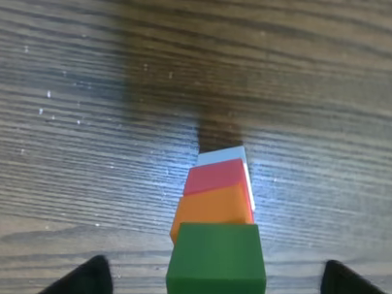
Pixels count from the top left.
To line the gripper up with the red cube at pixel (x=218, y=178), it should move 0.0 centimetres right and 1.0 centimetres up.
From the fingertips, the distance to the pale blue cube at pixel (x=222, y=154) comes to 8.1 centimetres.
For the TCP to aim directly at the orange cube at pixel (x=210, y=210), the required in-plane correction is 0.2 centimetres left and 1.0 centimetres up.
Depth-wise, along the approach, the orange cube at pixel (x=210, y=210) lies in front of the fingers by 2.1 centimetres.
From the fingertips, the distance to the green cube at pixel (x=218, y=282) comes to 1.8 centimetres.
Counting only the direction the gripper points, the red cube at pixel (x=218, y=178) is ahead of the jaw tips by 4.4 centimetres.
